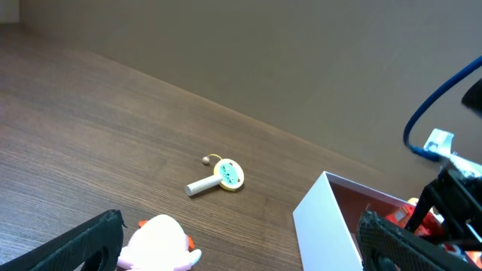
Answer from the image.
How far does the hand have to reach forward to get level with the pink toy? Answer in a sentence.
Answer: Along the tool axis, the pink toy sits beyond the tool tip by 71 millimeters.
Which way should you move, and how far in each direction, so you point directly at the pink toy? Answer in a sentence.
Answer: Before approaching the pink toy, the arm must first move 72 millimeters to the left and 107 millimeters down.
